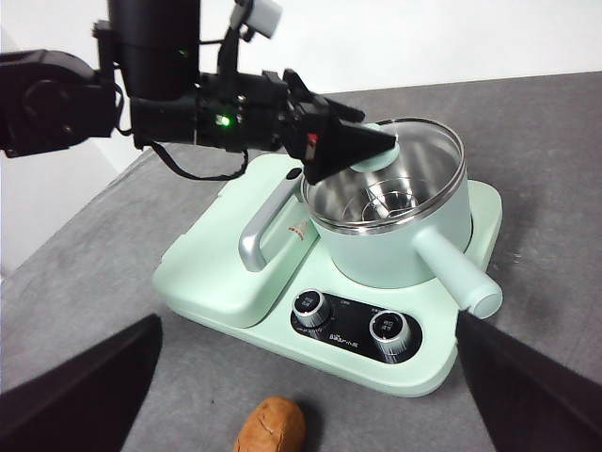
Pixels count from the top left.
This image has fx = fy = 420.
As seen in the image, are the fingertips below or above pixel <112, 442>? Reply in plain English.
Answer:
The fingertips appear above pixel <112, 442> in the image.
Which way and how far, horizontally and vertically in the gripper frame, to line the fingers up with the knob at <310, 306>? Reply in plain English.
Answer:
Move 2 mm right and 150 mm down.
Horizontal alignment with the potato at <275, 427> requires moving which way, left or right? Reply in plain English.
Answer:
Left, judging by the image.
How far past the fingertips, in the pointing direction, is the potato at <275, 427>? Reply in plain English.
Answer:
Approximately 174 mm.
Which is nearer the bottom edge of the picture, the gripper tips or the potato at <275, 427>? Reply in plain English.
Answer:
The potato at <275, 427> is nearer the bottom of the picture than the gripper tips.
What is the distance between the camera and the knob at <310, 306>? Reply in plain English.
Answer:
Close to 409 mm.
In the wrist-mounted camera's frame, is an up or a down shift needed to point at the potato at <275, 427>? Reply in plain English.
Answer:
I'd say down.
